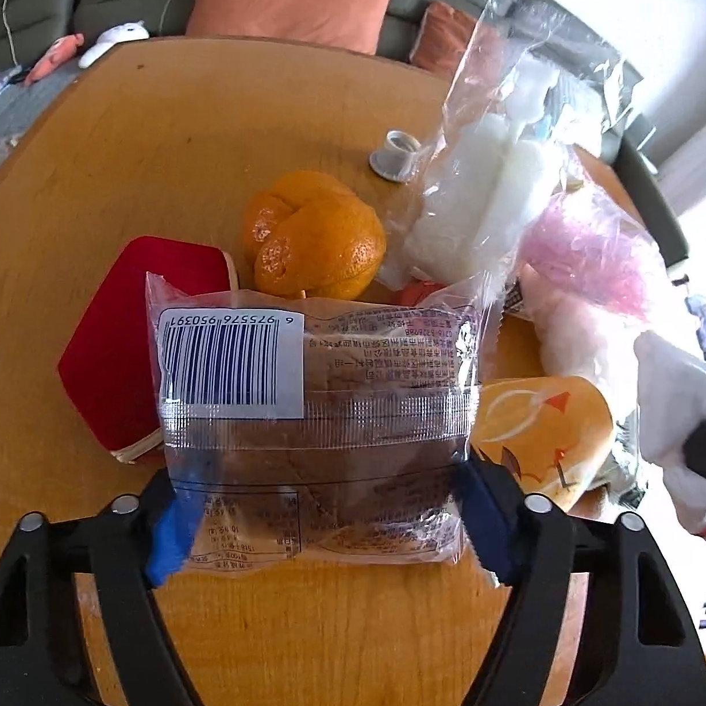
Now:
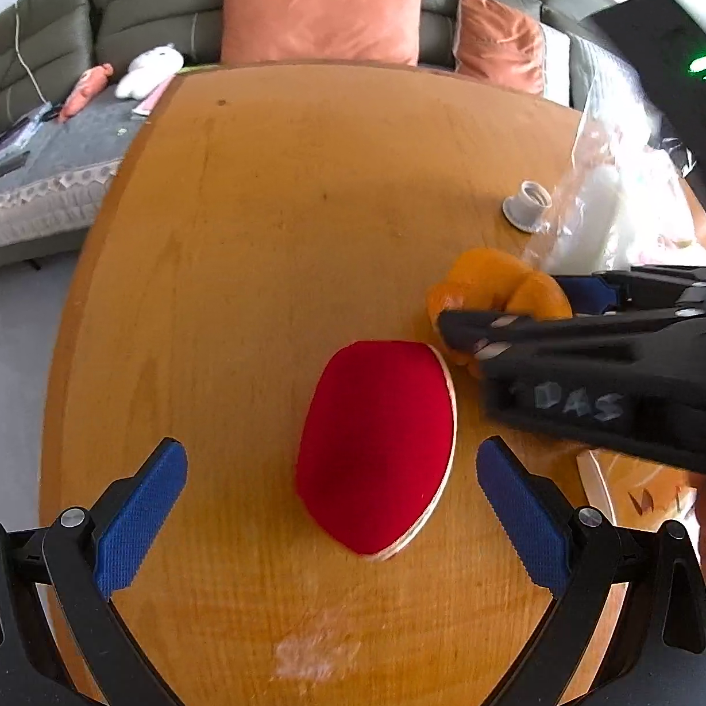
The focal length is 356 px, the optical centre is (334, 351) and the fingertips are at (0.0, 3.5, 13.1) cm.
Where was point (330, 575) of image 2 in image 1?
[100, 475]
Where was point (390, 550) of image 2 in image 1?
[137, 448]
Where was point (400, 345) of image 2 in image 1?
[191, 246]
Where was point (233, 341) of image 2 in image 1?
[70, 253]
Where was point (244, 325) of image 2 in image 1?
[82, 240]
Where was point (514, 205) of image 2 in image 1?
[381, 155]
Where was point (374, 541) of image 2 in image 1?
[121, 436]
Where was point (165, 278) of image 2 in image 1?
[37, 206]
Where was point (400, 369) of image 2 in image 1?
[183, 265]
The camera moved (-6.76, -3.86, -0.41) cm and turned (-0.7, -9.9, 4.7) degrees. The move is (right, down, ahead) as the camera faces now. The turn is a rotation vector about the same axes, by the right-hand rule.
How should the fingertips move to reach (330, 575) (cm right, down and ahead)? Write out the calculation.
Same point in image 1: (100, 475)
Lens distortion: too large to triangulate
Estimated depth ≈ 13.5 cm
Right of the camera ≈ -0.2 cm
Down from the camera ≈ 9.9 cm
Offset = (right, down, depth) - fingertips = (-0.2, 9.9, 13.5) - (0.0, 3.5, 13.1) = (-0.2, 6.4, 0.4) cm
Between the fingers? no
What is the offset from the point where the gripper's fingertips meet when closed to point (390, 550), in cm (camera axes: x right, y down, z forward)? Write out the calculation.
Same point in image 1: (137, 448)
Lens distortion: too large to triangulate
Estimated depth ≈ 11.9 cm
Right of the camera ≈ 2.1 cm
Down from the camera ≈ 7.5 cm
Offset = (right, down, depth) - fingertips = (2.1, 7.5, 11.9) - (0.0, 3.5, 13.1) = (2.1, 4.0, -1.2) cm
Between the fingers? no
